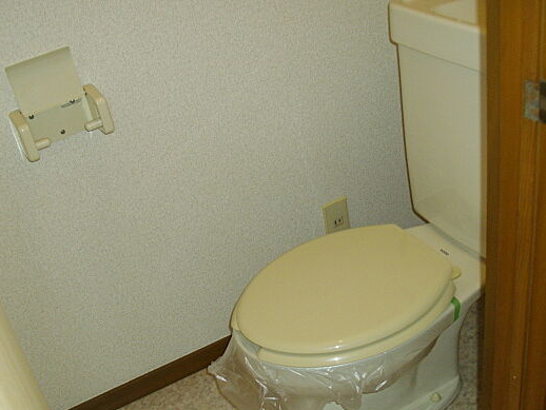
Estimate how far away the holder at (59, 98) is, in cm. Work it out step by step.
Edges: (6, 67), (40, 158)
Physical size ≈ 18.2 cm
Size in the image = √((40 − 6)² + (158 − 67)²) = 97 px
Focal length ≈ 700 px
Distance from the camera = focal length × physical size / size in the image = 700 × 18.2 / 97 = 131.3 cm
